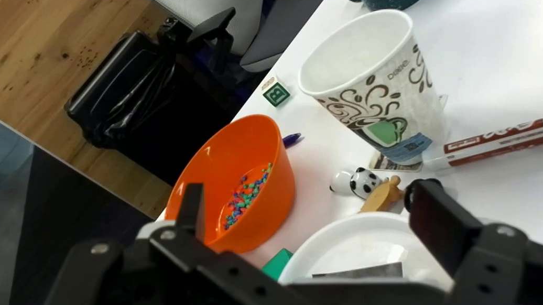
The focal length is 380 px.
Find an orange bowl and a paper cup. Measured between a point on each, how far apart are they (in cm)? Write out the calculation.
Orange bowl: pixel (245, 146), depth ≈ 48.3 cm
Paper cup: pixel (364, 77), depth ≈ 26.6 cm
Gap across the image ≈ 9.3 cm
Depth gap = 48.3 − 26.6 = 21.7 cm
Total distance = √(gap across the image² + depth gap²) = √(9.3² + 21.7²) = 23.6 cm
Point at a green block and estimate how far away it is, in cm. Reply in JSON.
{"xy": [273, 265], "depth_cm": 33.3}
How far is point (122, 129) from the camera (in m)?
1.673
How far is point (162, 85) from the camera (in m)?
1.737
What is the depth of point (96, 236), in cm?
279.6
